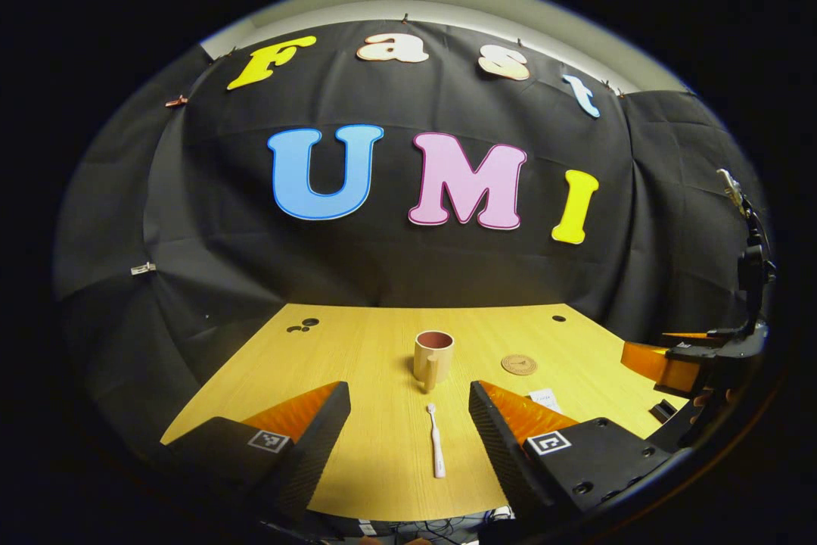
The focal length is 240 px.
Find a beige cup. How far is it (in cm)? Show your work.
Position in the image: (434, 341)
Edges: (414, 359), (452, 362)
Size in the image = √((452 - 414)² + (362 - 359)²) = 38 px
Actual size ≈ 7.2 cm
Depth = focal length × actual size / size in the image = 240 × 7.2 / 38 = 45.5 cm
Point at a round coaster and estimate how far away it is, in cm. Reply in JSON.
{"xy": [519, 364], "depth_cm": 49.0}
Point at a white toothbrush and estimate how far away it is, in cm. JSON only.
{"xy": [431, 407], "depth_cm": 36.6}
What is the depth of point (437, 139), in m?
0.559
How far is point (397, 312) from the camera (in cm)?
76.3
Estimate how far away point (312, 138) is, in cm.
51.9
